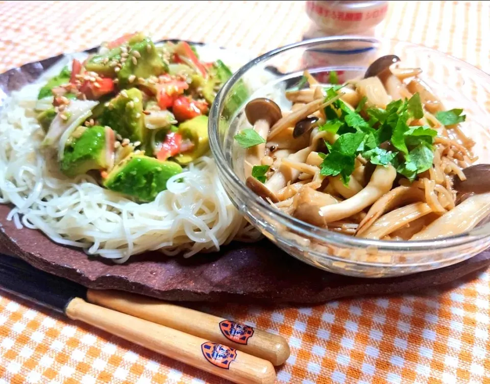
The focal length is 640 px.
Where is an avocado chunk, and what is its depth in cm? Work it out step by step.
Pixel: (141, 176)
Endpoints: (103, 183), (181, 170)
Apparent span = √((181 - 103)² + (183 - 170)²) = 79 px
Real span ≈ 3.7 cm
Depth = focal length × real span / apparent span = 640 × 3.7 / 79 = 30.0 cm
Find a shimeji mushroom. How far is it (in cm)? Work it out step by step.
Pixel: (357, 200)
Endpoints: (311, 223), (395, 175)
Apparent span = √((395 - 311)² + (223 - 175)²) = 97 px
Real span ≈ 3.9 cm
Depth = focal length × real span / apparent span = 640 × 3.9 / 97 = 25.7 cm
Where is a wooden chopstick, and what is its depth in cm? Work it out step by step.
Pixel: (197, 325)
Endpoints: (88, 291), (289, 352)
Apparent span = √((289 - 88)² + (352 - 291)²) = 210 px
Real span ≈ 8.7 cm
Depth = focal length × real span / apparent span = 640 × 8.7 / 210 = 26.5 cm
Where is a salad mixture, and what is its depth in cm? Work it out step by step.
Pixel: (132, 114)
Endpoints: (43, 144), (244, 86)
Apparent span = √((244 - 43)² + (144 - 86)²) = 209 px
Real span ≈ 10.2 cm
Depth = focal length × real span / apparent span = 640 × 10.2 / 209 = 31.2 cm
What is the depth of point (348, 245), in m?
0.23
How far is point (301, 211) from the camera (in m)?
0.24
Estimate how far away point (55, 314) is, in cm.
27.8
